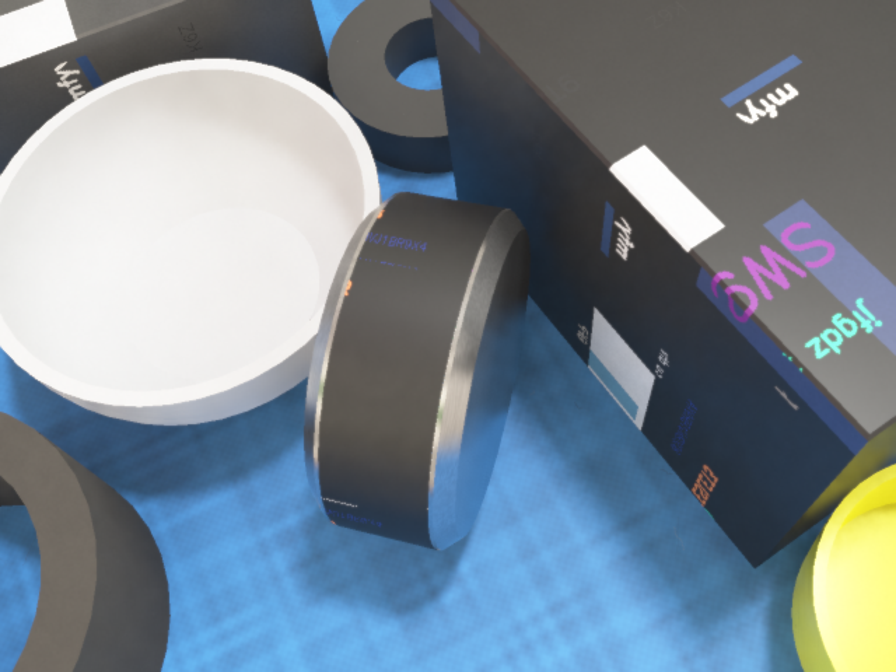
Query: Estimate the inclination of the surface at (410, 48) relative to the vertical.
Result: 0 deg
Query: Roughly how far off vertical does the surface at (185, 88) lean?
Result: 4 deg
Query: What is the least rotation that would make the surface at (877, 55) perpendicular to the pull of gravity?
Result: 0 deg
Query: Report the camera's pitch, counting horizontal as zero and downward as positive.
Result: 63 deg
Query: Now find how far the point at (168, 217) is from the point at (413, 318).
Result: 143 millimetres
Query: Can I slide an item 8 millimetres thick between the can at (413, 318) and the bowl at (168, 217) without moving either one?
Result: no
